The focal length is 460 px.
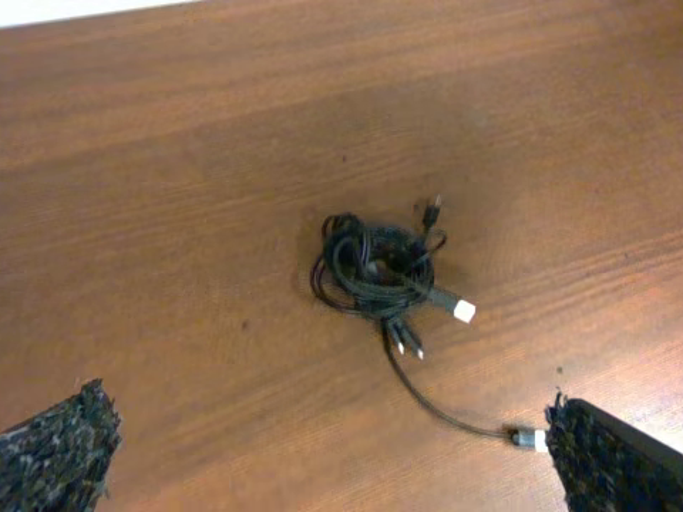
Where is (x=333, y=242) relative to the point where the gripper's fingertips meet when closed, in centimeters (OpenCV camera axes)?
(-0.6, -4.5, 28.3)

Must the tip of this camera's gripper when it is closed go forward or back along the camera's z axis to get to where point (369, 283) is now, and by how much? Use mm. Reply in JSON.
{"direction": "forward", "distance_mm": 268}

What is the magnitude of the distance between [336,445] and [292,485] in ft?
0.14

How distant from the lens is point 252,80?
0.45 m

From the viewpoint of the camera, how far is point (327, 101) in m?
0.46

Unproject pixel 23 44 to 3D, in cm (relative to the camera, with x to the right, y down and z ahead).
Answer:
(-29.3, -19.5, 42.3)

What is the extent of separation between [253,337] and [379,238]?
0.13 m

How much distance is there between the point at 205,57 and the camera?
1.479ft

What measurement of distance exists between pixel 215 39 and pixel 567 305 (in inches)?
16.73

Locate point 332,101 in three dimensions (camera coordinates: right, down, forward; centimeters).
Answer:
(-0.9, -15.3, 45.7)

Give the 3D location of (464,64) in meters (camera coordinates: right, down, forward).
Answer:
(0.135, -0.209, 0.503)

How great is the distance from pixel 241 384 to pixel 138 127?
24.5 centimetres

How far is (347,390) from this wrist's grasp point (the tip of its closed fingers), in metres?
0.28

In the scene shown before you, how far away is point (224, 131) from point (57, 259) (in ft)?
0.58

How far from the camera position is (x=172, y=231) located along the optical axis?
0.38 meters

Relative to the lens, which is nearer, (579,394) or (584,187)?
(579,394)

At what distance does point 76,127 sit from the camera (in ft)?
1.32

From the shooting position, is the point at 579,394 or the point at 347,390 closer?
the point at 347,390

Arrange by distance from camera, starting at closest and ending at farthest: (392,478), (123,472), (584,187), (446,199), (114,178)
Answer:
(123,472) < (392,478) < (114,178) < (446,199) < (584,187)

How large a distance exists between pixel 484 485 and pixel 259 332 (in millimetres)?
211

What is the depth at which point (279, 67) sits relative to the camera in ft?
1.51

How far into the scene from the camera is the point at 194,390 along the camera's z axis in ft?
1.13

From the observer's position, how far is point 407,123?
46.3 centimetres

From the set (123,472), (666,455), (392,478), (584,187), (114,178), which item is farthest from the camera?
(584,187)

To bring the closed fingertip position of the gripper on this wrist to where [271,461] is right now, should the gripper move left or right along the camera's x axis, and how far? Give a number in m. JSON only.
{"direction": "left", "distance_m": 0.051}

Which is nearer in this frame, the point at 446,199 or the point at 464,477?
the point at 464,477

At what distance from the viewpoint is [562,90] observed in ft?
1.69
